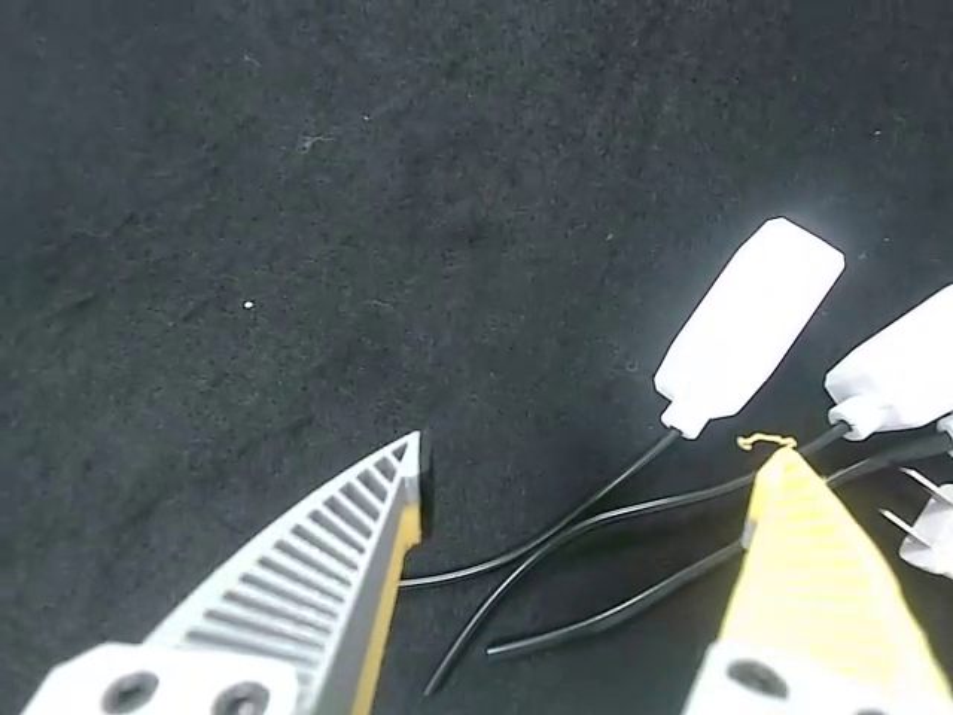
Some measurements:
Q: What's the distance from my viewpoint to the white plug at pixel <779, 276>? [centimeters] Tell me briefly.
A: The distance from the camera to the white plug at pixel <779, 276> is 16.6 centimeters.
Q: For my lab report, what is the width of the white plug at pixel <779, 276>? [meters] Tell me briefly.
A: The physical width of the white plug at pixel <779, 276> comes out to 0.023 meters.
